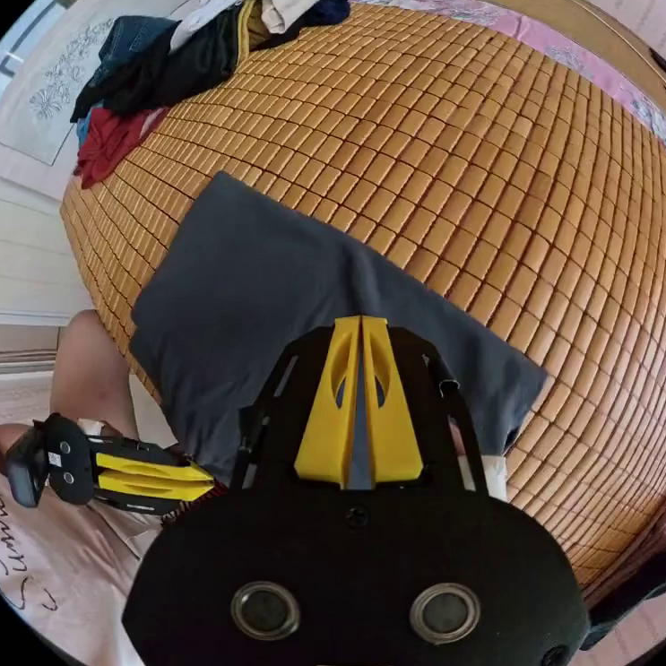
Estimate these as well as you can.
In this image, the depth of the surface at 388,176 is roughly 0.210 m.
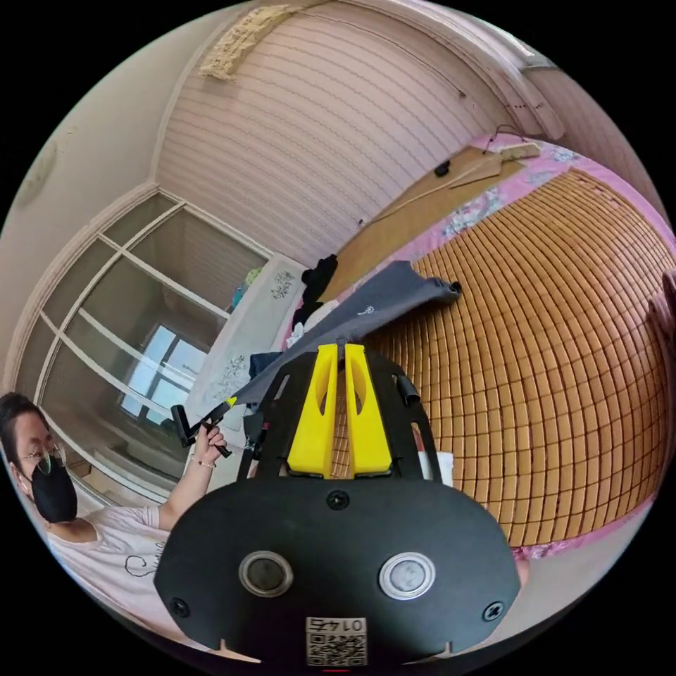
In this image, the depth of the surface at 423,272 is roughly 0.573 m.
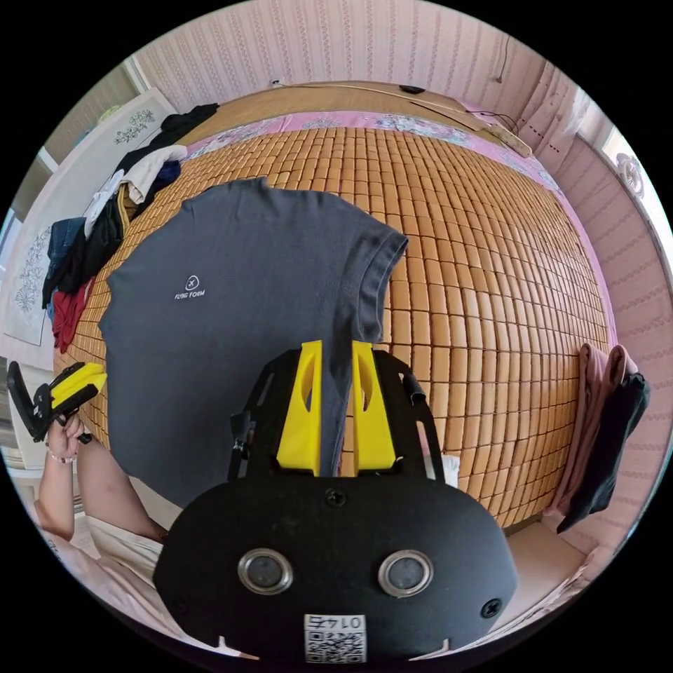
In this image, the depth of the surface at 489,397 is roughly 0.174 m.
